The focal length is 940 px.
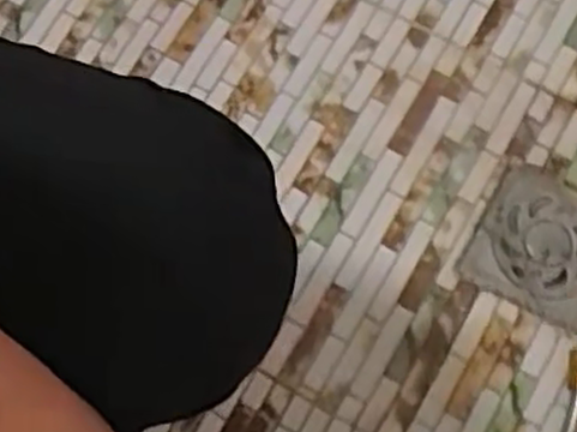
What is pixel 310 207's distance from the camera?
71.2cm

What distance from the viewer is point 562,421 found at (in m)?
0.667

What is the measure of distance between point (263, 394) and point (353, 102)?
0.235m

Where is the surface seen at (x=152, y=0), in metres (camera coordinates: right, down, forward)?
(-0.111, -0.176, 0.758)

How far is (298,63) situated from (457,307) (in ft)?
0.741

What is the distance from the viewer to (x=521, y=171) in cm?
71.7

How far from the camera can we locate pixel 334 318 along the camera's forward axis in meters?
0.689

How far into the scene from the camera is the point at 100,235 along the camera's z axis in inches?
15.44

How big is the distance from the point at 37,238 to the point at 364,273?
349mm

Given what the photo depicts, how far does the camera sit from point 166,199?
0.388m

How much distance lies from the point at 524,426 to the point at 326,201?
0.691ft

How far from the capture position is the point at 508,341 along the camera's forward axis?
687mm

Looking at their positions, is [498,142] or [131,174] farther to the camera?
[498,142]

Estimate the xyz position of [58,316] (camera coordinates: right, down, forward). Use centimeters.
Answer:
(-9.8, 4.3, 39.9)

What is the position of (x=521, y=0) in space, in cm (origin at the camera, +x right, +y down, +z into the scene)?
(18.5, -17.2, 75.8)

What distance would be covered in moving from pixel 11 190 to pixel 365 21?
44.2 cm

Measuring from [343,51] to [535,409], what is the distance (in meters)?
0.303

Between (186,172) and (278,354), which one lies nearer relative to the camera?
(186,172)

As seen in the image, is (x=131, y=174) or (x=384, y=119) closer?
(x=131, y=174)

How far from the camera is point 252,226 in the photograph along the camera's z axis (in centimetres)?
39.6

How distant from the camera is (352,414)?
0.670 m
